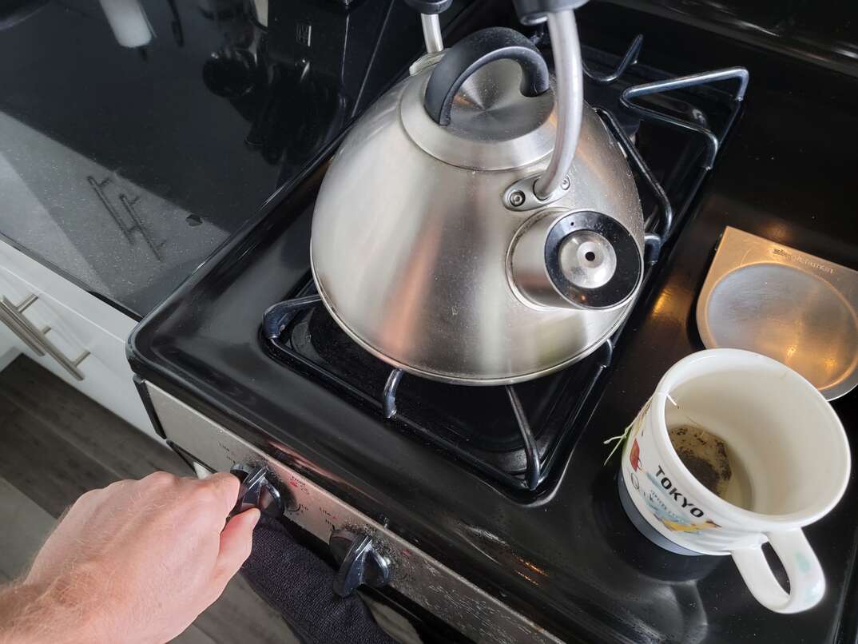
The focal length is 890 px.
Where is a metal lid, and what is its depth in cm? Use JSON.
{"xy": [483, 121], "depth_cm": 45.7}
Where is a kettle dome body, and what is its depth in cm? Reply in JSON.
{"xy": [457, 233], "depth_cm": 46.0}
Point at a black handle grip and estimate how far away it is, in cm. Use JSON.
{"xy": [478, 58], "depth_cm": 42.6}
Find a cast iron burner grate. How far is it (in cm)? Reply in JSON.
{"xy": [565, 394], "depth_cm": 55.2}
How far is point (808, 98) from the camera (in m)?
0.695
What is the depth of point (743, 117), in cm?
69.3
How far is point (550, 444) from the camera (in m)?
0.530
